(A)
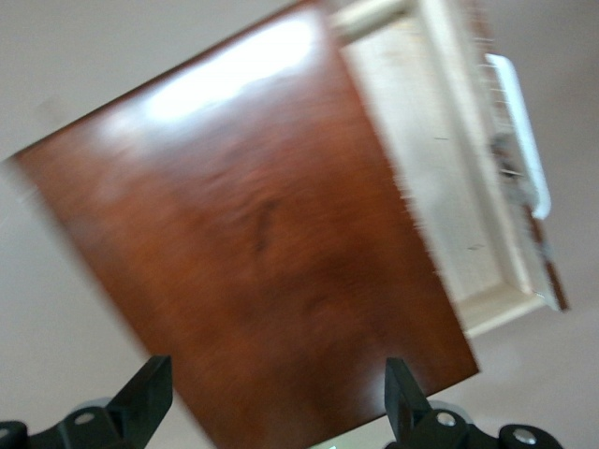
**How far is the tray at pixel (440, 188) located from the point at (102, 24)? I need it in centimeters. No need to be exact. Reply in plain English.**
Around 43 cm, point to point.

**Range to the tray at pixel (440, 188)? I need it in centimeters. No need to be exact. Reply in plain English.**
Looks like 37 cm.

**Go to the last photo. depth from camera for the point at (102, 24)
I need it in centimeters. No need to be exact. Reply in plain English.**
It's roughly 43 cm from the lens.

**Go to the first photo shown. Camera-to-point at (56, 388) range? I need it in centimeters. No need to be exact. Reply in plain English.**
It's roughly 55 cm from the lens.

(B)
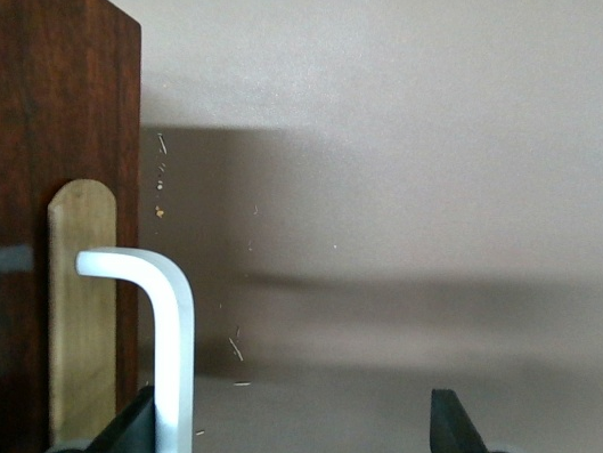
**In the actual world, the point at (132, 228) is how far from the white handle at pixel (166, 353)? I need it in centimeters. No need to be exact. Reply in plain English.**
Somewhere around 7 cm.

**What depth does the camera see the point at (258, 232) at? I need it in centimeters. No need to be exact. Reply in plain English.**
The depth is 29 cm.

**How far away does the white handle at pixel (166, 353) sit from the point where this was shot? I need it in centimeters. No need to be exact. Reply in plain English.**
About 14 cm from the camera.

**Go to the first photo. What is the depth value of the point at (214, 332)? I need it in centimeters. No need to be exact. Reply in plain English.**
About 30 cm from the camera.

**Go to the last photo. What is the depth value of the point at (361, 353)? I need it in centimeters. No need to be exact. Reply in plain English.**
Approximately 28 cm.

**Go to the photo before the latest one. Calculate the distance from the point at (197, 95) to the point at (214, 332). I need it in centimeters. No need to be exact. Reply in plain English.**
Just about 19 cm.

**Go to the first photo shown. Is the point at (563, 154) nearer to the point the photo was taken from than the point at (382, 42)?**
no

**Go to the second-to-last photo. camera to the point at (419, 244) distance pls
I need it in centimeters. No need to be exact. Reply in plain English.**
The depth is 29 cm.

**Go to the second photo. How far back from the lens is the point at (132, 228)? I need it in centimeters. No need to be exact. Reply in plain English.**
Roughly 18 cm from the viewpoint.

